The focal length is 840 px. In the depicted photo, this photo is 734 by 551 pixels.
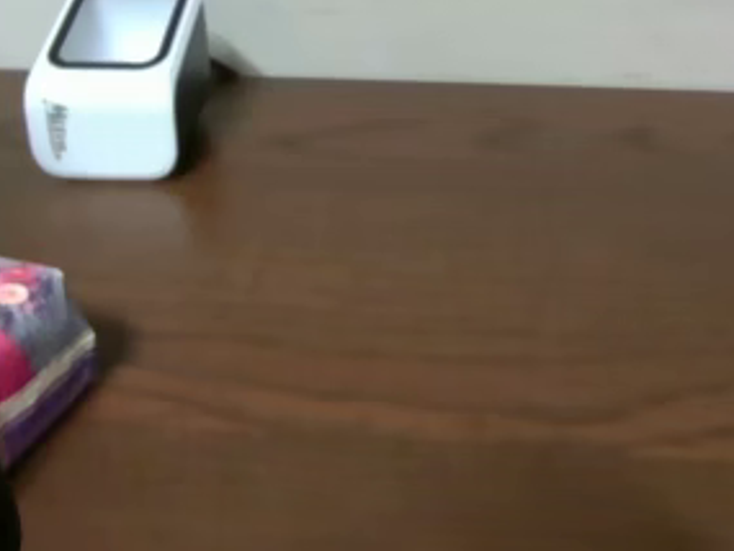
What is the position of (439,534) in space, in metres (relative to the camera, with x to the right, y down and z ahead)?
(0.025, 0.087, 0.292)

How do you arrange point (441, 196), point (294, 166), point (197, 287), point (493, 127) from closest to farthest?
1. point (197, 287)
2. point (441, 196)
3. point (294, 166)
4. point (493, 127)

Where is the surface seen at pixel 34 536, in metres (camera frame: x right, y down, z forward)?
(-0.113, 0.089, 0.300)

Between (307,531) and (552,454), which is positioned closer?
(307,531)

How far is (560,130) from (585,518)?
306 millimetres

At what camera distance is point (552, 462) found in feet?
1.035

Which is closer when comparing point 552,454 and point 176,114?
point 552,454

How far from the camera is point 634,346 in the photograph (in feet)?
1.193

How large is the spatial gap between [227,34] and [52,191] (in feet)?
0.624

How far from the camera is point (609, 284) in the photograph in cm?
40.0

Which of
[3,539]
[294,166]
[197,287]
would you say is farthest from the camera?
[294,166]

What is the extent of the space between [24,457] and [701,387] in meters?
0.268

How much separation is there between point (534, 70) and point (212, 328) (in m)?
0.327

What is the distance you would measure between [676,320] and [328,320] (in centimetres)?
15.8

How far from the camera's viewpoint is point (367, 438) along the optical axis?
0.328 metres

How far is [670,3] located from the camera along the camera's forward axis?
54.7 cm

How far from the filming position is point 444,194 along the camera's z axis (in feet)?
1.554

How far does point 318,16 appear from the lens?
589 millimetres

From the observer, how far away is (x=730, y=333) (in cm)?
36.9

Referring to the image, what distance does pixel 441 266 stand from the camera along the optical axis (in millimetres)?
418

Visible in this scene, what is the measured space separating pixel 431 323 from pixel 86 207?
0.713 feet

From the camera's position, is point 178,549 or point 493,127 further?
point 493,127

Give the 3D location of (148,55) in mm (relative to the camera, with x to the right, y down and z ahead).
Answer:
(-129, -130, 490)
